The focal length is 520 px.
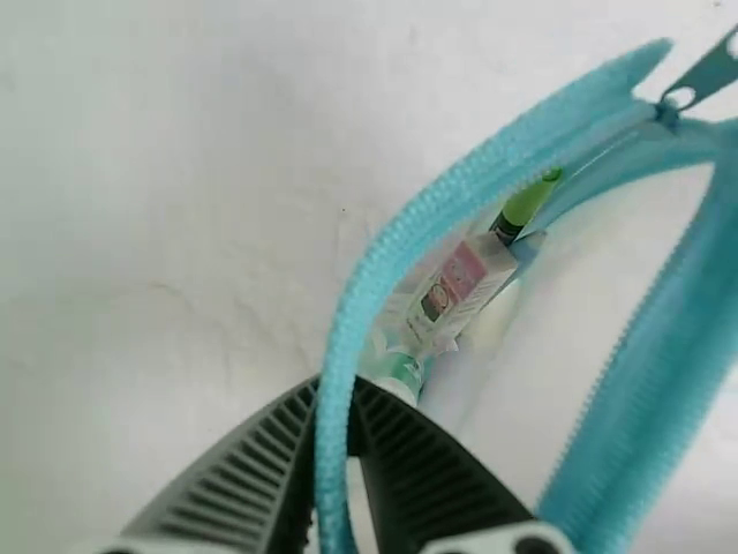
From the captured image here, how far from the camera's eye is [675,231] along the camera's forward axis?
288mm

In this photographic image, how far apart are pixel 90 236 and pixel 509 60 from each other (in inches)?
10.27

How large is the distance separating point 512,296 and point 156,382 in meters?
0.20

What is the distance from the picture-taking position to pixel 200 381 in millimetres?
289

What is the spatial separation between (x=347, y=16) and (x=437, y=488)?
0.29 metres

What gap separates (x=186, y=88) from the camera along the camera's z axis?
12.13 inches

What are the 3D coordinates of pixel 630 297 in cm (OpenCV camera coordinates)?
(14.2, 1.0, 28.6)

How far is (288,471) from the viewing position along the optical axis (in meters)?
0.10

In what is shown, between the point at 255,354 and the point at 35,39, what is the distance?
0.23 meters

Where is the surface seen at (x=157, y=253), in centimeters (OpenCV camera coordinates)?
(-12.2, -1.5, 29.8)

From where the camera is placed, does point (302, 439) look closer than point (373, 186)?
Yes

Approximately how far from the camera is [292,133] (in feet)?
0.99

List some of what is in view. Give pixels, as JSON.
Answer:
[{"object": "zip tape", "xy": [461, 195]}]

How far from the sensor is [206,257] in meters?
0.30

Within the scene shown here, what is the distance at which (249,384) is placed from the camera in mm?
288

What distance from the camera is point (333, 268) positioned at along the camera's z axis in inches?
11.55

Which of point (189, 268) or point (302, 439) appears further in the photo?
point (189, 268)

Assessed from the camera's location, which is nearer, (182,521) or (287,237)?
(182,521)
